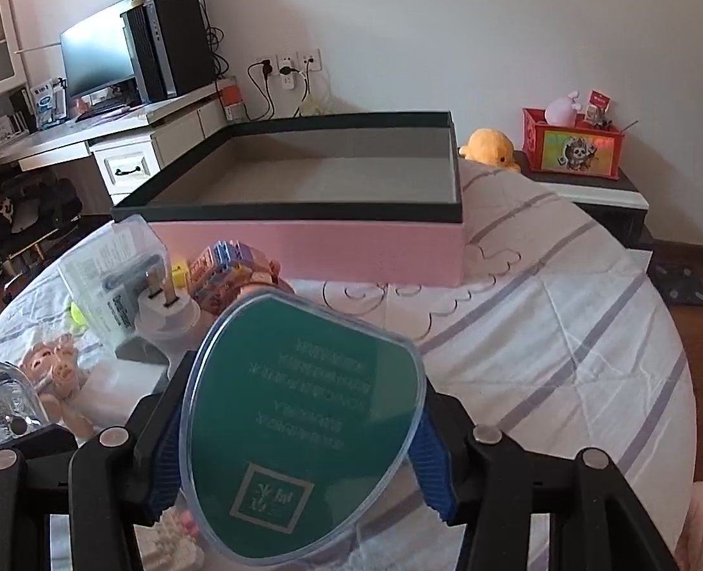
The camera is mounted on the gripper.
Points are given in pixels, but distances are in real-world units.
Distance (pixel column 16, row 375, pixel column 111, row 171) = 1248 millimetres
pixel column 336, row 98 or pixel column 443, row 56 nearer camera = pixel column 443, row 56
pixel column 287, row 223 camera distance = 255 millimetres
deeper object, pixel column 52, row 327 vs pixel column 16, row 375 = pixel column 52, row 327
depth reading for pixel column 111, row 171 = 1115 millimetres
